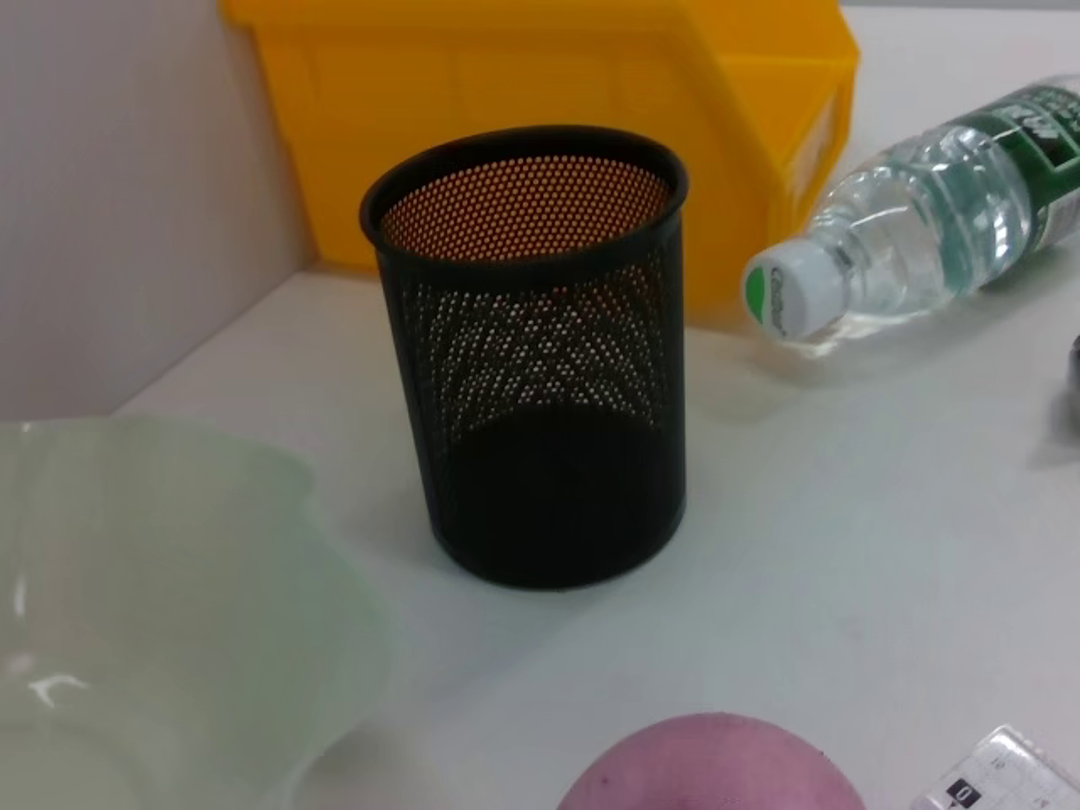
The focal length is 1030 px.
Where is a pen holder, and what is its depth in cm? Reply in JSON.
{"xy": [532, 355], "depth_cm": 24.9}
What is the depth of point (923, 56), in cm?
60.9
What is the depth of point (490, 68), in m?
0.365
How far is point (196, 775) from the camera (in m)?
0.252
